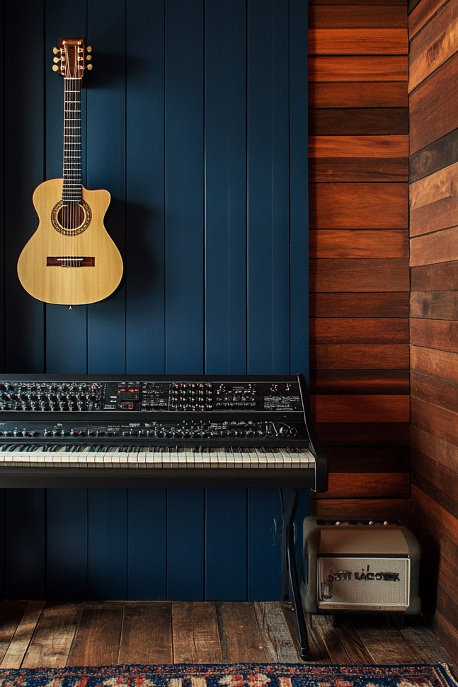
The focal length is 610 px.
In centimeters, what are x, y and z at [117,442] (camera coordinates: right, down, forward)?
(-39, 35, 211)

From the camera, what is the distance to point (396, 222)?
2.53 meters

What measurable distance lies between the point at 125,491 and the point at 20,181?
1.34 metres

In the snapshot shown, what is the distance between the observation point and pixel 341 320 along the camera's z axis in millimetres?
2537

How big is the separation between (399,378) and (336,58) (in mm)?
1348

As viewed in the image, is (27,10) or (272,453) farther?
(27,10)

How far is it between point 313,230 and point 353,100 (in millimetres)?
557

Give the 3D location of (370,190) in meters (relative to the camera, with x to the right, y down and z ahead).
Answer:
(0.59, -0.63, 2.52)

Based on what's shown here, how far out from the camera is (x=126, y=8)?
244cm

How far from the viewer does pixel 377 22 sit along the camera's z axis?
2.50 m

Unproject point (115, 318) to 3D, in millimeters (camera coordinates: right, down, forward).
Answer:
(-467, -105, 2465)

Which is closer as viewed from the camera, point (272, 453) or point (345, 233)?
point (272, 453)

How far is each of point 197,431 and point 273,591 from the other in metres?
0.85

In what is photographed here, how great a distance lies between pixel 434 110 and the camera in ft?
7.42

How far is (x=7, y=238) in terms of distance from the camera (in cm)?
246

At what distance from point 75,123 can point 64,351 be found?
904mm

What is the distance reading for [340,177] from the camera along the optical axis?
2518 mm

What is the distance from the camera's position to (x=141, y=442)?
2.10 meters

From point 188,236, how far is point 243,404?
75cm

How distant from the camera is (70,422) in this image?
2.15m

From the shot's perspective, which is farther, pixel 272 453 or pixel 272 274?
pixel 272 274
